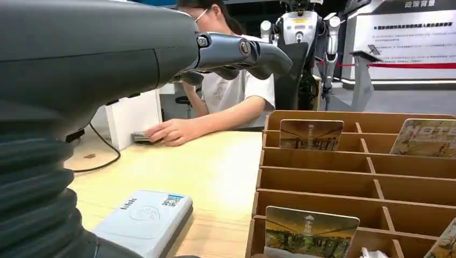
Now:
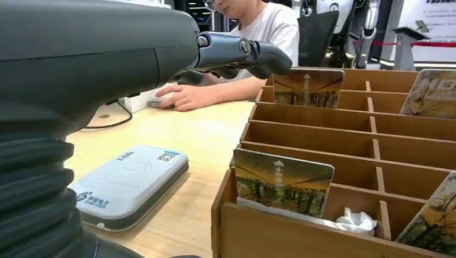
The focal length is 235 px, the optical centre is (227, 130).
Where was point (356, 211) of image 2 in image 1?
[372, 250]
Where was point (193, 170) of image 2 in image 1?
[197, 211]
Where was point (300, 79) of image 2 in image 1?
[305, 128]
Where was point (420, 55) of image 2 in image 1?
[375, 74]
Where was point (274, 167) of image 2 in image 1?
[304, 220]
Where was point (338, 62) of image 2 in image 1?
[307, 84]
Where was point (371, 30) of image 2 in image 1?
[333, 55]
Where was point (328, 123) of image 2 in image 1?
[330, 165]
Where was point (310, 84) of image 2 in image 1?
[313, 131]
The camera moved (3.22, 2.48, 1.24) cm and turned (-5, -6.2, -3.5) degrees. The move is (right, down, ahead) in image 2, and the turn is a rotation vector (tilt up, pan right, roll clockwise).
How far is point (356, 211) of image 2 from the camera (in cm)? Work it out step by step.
In image 1: (372, 250)
Lens distortion: small
With the camera's turn undone = (372, 250) rotated by (5, 6.2, 3.5) degrees = (395, 242)
Parallax in x = 395 - 356 = 39 px
Pixels from centre = 395 - 227 = 168 px
Depth = (focal length * move right - pixels from centre * move ahead) / parallax = (235 * 3.22 - 168 * 1.24) / 39 = (756.7 - 208.32) / 39 = 548.38 / 39 = 14.1 cm
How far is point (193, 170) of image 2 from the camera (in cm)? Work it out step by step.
In image 1: (197, 211)
Lens distortion: small
With the camera's turn undone = (197, 211) rotated by (5, 6.2, 3.5) degrees = (219, 187)
Parallax in x = 219 - 193 = 26 px
Pixels from centre = 219 - 227 = -8 px
Depth = (focal length * move right - pixels from centre * move ahead) / parallax = (235 * 3.22 - (-8) * 1.24) / 26 = (756.7 - (-9.92)) / 26 = 766.62 / 26 = 29.5 cm
